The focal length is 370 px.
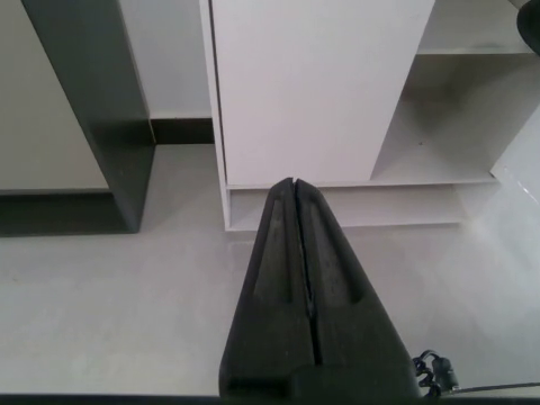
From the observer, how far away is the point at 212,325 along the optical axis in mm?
549

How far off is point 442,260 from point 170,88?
0.582 m

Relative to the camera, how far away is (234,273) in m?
0.603

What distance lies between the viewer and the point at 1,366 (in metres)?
0.503

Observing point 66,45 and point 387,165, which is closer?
point 66,45

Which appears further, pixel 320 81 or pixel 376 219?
pixel 376 219

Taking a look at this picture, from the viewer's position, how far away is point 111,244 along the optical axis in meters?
0.626

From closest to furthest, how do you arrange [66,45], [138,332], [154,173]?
[66,45] → [138,332] → [154,173]

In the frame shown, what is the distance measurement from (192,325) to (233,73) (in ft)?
1.196

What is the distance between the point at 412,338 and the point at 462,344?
7.5 cm

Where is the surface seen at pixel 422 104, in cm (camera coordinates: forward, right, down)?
(68.3, 28.1, -18.2)

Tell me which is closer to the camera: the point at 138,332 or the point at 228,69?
the point at 228,69

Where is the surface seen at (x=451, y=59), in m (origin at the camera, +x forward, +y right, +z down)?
(0.666, 0.327, -0.258)

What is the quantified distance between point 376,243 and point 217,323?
30.5 cm

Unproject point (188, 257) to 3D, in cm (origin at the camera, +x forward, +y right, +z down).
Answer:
(61.9, -13.8, 9.2)

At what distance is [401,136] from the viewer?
0.631 metres

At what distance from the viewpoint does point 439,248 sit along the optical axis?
0.650 meters

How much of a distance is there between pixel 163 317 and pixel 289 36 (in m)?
0.428

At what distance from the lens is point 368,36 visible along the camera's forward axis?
38.5 centimetres

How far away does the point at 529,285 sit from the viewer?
612 millimetres

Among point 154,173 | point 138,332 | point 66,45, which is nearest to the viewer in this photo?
point 66,45

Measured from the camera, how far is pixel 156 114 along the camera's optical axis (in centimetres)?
73.3

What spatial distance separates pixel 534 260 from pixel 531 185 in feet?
0.591
